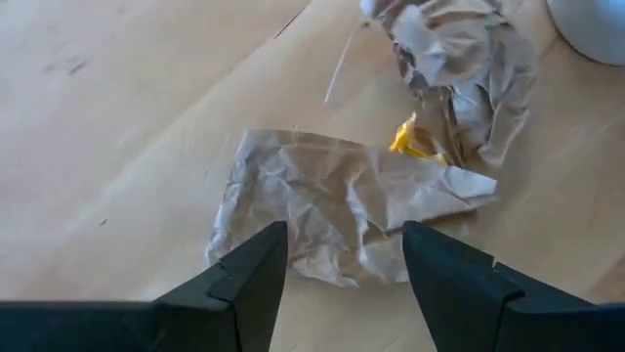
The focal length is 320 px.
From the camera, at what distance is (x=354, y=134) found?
133 millimetres

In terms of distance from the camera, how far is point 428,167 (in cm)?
11.4

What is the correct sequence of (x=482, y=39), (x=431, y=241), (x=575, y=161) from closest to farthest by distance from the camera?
(x=431, y=241)
(x=482, y=39)
(x=575, y=161)

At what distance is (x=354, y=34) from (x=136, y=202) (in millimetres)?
115

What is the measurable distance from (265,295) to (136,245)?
3.19 inches

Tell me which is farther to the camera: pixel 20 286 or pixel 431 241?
pixel 20 286

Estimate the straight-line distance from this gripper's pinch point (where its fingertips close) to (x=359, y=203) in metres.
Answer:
0.01

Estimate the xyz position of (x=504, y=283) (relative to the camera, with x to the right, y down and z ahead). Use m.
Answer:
(0.038, 0.021, 0.063)

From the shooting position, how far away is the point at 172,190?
0.13 m

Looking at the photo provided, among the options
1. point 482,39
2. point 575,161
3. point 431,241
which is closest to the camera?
point 431,241

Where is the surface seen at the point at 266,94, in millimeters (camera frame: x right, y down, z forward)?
(-20, -35, 132)

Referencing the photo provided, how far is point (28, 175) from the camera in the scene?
0.421 feet

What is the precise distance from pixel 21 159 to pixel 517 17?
21.8 cm

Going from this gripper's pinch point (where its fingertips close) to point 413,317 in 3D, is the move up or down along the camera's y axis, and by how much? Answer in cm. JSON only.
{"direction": "down", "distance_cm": 3.9}

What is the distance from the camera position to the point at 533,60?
4.67 inches

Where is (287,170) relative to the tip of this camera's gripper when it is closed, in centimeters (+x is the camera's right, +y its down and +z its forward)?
(-2.0, -2.2, 0.7)

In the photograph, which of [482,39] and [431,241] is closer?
[431,241]

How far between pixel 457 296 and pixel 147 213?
0.12 metres

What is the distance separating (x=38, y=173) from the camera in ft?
0.42

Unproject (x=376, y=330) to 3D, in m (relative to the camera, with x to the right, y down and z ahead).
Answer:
(0.026, 0.063, 0.132)

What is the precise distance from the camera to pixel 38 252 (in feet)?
0.42

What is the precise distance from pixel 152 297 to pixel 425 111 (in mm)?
134

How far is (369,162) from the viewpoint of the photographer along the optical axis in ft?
0.38

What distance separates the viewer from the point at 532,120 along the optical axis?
0.14 meters

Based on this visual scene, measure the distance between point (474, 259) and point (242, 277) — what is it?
0.174ft

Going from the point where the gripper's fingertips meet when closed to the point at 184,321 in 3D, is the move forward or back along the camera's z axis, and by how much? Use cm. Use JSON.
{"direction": "back", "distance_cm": 7.0}

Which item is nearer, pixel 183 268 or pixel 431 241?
pixel 431 241
